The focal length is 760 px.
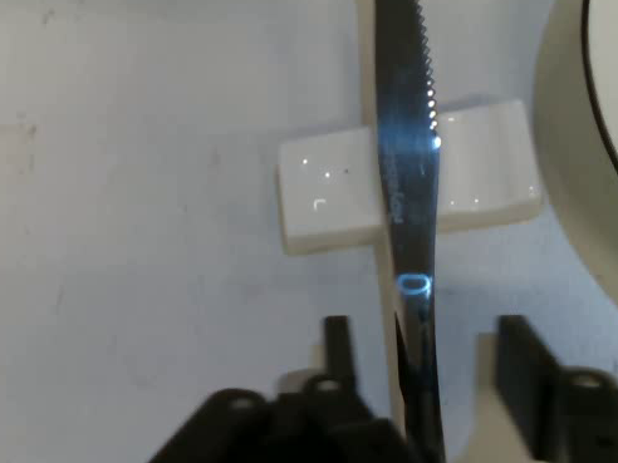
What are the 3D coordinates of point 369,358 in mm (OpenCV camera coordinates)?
(18, 38, 227)

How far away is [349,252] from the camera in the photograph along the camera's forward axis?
235 millimetres

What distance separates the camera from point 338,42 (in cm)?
25.1

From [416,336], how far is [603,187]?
7.0 cm

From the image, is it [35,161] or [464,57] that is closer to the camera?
[464,57]

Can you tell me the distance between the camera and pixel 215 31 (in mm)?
262

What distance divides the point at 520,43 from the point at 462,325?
0.295 feet

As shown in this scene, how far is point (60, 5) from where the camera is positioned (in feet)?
0.91

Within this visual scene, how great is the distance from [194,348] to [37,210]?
76 millimetres

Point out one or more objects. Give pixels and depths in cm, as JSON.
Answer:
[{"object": "serrated table knife", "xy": [403, 149], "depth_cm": 21.9}]

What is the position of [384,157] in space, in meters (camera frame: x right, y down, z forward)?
(0.022, -0.022, 0.221)

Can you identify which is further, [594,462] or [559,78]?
[559,78]

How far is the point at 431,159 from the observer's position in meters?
0.22

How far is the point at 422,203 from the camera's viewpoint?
8.47 inches

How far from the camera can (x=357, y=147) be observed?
0.740 feet

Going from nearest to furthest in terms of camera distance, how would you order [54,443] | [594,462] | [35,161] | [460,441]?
[594,462]
[460,441]
[54,443]
[35,161]

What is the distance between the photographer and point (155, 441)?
23.5 cm

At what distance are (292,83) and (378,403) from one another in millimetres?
107
